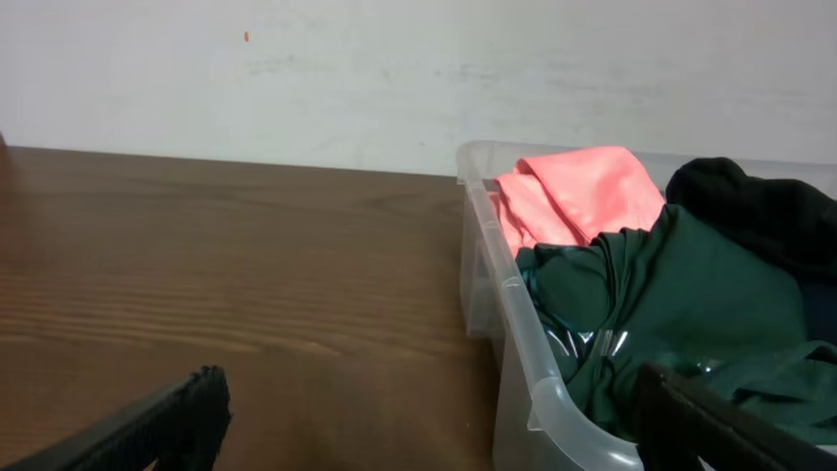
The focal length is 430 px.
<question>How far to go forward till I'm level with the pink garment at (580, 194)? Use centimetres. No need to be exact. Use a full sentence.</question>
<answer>For the fingertips to be even with the pink garment at (580, 194), the arm must advance 20 centimetres.</answer>
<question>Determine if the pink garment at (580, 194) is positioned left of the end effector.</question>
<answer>No</answer>
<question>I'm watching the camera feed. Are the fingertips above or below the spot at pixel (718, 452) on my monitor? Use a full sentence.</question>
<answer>In the picture, the fingertips are above the spot at pixel (718, 452).</answer>
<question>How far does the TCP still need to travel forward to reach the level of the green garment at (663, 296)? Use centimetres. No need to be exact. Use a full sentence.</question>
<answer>To be level with the green garment at (663, 296), the gripper must still advance 10 centimetres.</answer>
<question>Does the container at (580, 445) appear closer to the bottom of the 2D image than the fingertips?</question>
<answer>Yes.</answer>
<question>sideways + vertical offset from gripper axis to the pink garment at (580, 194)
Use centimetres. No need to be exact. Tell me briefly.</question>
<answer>The gripper should go 11 centimetres right and 3 centimetres down.</answer>
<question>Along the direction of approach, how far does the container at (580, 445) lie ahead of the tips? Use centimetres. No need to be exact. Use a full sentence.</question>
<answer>The forward distance from the fingertips along the approach axis to the container at (580, 445) is 2 centimetres.</answer>
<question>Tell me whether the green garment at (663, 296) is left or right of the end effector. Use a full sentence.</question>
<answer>To bring the tool in line with the green garment at (663, 296), nudge it right.</answer>
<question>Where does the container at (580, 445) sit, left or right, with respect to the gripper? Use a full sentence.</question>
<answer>Horizontally, the container at (580, 445) is offset from the gripper to the right.</answer>
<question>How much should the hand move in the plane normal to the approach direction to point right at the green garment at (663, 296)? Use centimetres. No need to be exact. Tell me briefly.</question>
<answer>You'd move 12 centimetres right and 4 centimetres down.</answer>
